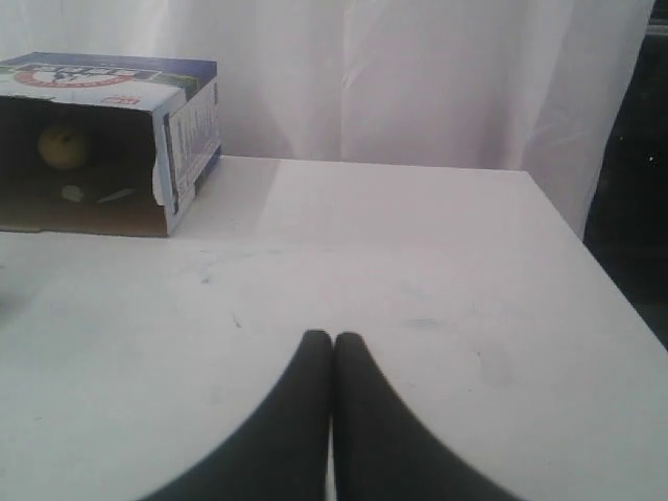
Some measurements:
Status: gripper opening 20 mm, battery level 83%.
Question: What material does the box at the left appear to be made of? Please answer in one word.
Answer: Cardboard

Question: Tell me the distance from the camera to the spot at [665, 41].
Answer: 128.0 cm

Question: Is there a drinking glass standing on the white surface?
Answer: No, there is not.

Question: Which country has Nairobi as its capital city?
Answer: Nairobi is the capital city of Kenya.

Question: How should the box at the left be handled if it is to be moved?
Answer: Grip it gently to avoid crushing it.

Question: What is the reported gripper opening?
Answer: The reported gripper opening is 20 mm.

